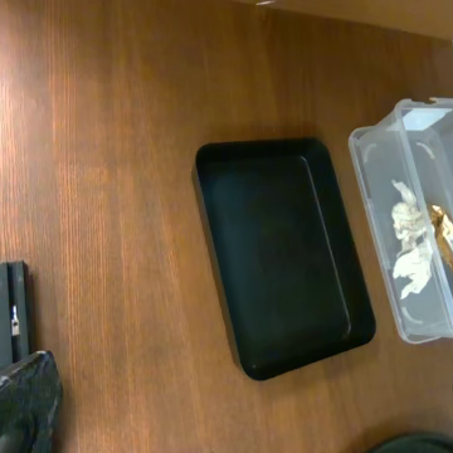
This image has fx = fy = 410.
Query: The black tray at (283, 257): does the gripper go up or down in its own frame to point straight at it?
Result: down
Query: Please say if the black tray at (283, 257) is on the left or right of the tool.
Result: right
